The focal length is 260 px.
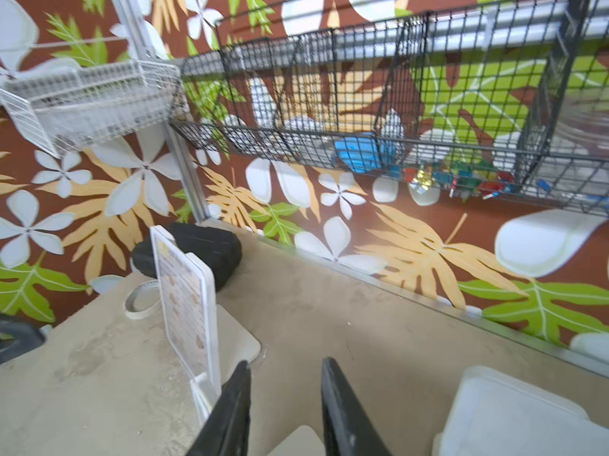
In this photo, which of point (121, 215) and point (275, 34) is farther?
point (121, 215)

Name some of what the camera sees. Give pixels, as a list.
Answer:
- tape ring (142, 301)

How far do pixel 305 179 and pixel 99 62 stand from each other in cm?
50.2

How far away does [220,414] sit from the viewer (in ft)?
0.218

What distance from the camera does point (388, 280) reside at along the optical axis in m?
0.555

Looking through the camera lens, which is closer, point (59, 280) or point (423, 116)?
point (423, 116)

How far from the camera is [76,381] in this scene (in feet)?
1.357

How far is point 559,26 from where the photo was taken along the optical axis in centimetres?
24.3

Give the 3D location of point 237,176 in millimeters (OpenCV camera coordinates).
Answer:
(-177, -124, 654)

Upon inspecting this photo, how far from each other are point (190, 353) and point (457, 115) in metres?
0.491

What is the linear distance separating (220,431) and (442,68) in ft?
1.289

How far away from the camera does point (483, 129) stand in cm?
33.6

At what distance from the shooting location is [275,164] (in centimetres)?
56.1

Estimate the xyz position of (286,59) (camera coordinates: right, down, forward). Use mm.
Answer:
(-30, -240, 389)

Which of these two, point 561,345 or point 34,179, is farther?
point 34,179

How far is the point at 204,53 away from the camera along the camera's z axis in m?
0.473

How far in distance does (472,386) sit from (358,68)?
0.365 m

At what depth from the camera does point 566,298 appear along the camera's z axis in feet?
1.282
